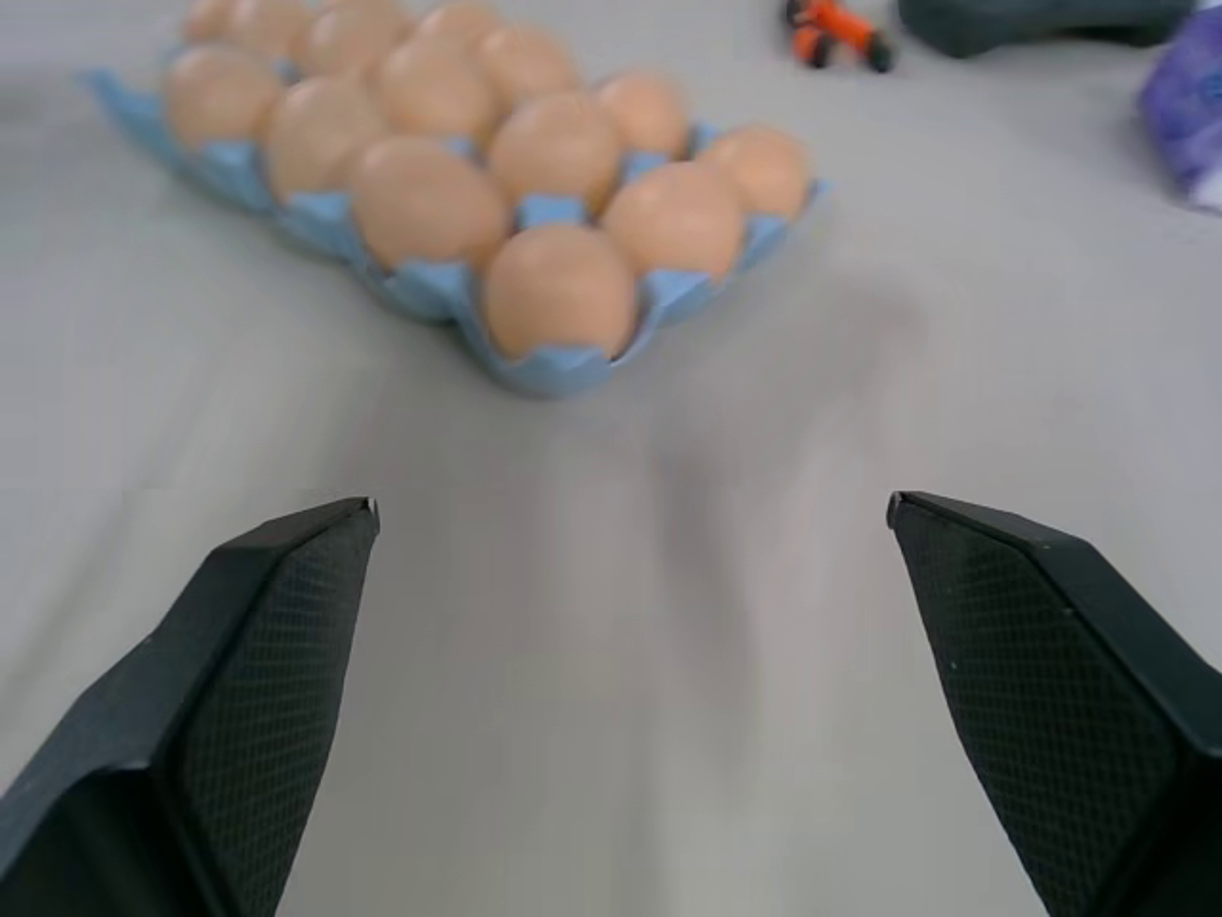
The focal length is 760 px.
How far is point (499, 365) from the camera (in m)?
0.215
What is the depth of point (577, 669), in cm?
16.0
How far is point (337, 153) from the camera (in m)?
0.235
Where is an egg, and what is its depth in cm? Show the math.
Pixel: (558, 285)
Endpoints: (481, 293), (634, 290)
Apparent size = √((634 − 481)² + (293 − 290)²) = 153 px
Actual size ≈ 4.1 cm
Distance = focal length × actual size ÷ apparent size = 760 × 4.1 ÷ 153 = 20.4 cm
